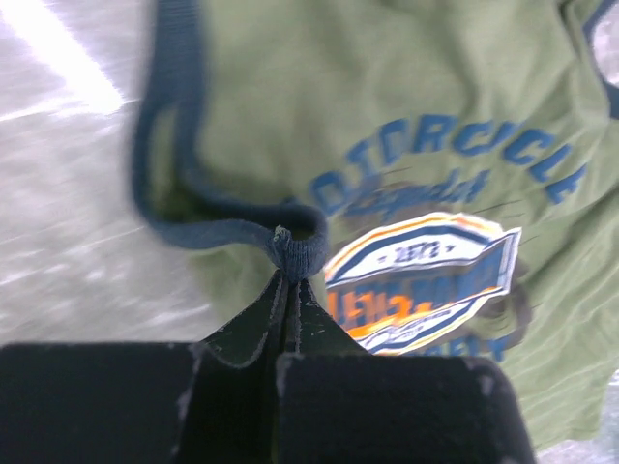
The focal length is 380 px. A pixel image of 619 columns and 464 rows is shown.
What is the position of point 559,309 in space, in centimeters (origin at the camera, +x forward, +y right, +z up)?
(34.1, 22.9, -6.9)

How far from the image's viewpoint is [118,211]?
0.649ft

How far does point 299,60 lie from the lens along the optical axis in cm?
17.6

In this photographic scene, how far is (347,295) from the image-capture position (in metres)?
0.264

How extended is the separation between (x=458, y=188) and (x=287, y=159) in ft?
0.373

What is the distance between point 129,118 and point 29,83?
0.132 ft

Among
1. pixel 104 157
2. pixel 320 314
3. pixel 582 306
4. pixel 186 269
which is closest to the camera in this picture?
pixel 320 314

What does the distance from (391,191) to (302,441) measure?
0.212 m

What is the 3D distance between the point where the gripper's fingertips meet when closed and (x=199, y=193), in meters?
0.082

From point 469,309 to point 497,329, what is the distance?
43 millimetres

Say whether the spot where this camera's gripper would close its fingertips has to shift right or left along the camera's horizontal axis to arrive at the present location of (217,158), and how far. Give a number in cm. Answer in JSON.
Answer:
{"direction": "left", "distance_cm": 4.1}

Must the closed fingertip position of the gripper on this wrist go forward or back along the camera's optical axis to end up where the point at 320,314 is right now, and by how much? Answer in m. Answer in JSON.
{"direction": "back", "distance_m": 0.050}

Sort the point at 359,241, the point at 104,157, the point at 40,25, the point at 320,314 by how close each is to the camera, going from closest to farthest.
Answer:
the point at 320,314 < the point at 40,25 < the point at 104,157 < the point at 359,241

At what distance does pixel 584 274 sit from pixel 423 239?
18.0 cm

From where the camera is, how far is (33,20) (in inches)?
5.96

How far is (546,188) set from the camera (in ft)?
0.777

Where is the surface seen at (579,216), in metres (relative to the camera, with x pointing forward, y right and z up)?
(0.281, 0.204, 0.014)

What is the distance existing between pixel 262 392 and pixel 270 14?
16.4cm

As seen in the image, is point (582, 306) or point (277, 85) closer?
point (277, 85)

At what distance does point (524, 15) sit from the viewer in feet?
0.579

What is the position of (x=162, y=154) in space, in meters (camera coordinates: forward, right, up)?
(0.187, -0.072, 0.040)

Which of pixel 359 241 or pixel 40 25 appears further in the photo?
pixel 359 241

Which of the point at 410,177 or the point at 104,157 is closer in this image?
the point at 104,157

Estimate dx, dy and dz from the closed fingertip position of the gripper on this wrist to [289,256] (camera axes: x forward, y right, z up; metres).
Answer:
(-0.003, -0.001, 0.009)

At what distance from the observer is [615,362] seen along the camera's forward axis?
1.368 feet

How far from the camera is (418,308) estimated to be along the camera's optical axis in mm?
282

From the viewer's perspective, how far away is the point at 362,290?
265mm
